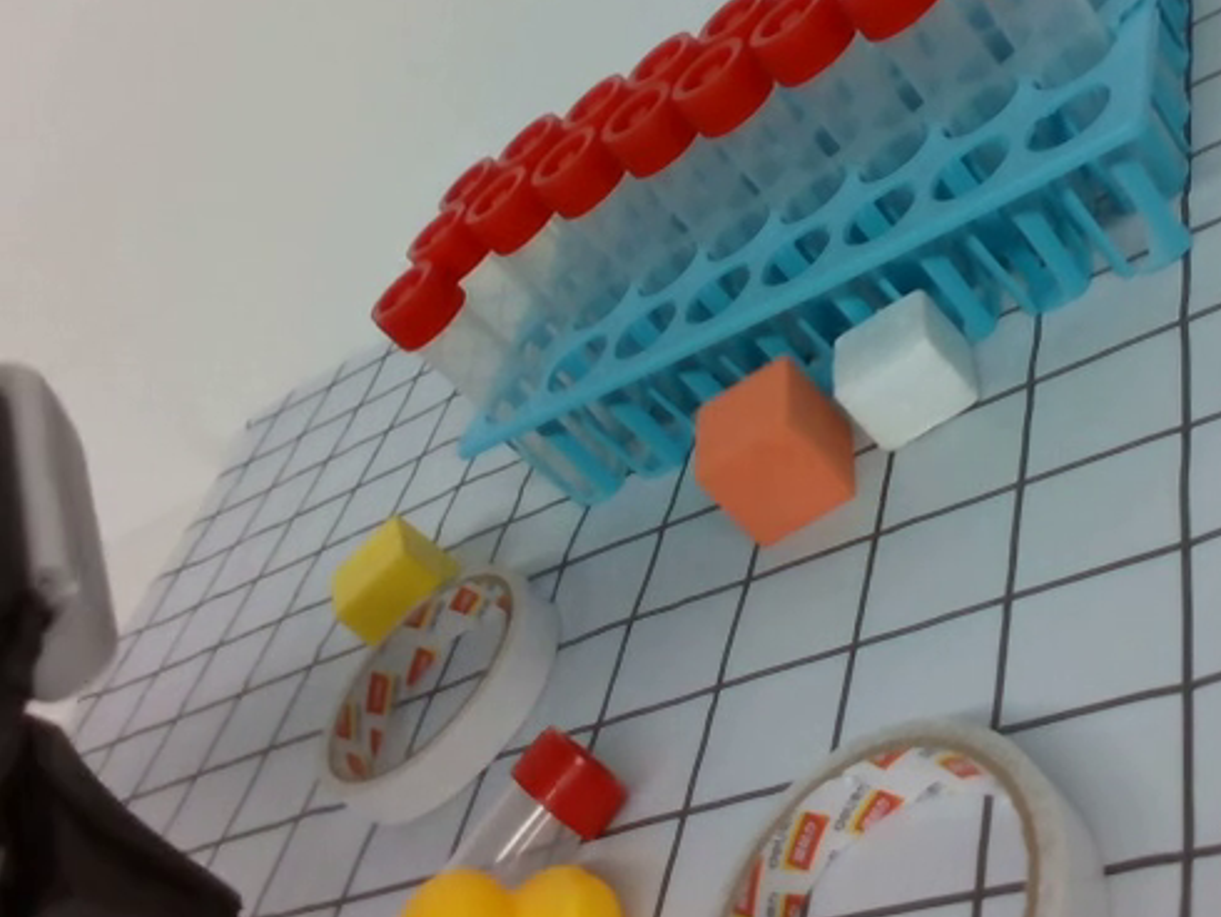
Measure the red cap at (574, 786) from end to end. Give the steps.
Real span ≈ 2.9 cm
Edge pixels: (527, 747), (613, 819)
Span in the image = √((613 − 527)² + (819 − 747)²) = 112 px
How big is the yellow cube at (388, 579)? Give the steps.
Real span ≈ 3.8 cm
Edge pixels: (345, 624), (427, 541)
Span in the image = √((427 − 345)² + (624 − 541)²) = 117 px
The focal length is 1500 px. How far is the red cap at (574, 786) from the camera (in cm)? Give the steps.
Distance from the camera = focal length × real span / span in the image = 1500 × 2.9 / 112 = 38.8 cm
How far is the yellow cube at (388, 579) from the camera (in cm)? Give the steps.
Distance from the camera = focal length × real span / span in the image = 1500 × 3.8 / 117 = 48.7 cm
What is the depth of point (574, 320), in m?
0.50
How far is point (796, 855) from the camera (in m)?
0.34
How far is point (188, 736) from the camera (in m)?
0.60
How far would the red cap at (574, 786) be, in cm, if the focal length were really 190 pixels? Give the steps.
Distance from the camera = focal length × real span / span in the image = 190 × 2.9 / 112 = 4.9 cm
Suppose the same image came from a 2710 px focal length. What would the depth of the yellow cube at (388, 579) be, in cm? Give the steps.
Distance from the camera = focal length × real span / span in the image = 2710 × 3.8 / 117 = 88.0 cm
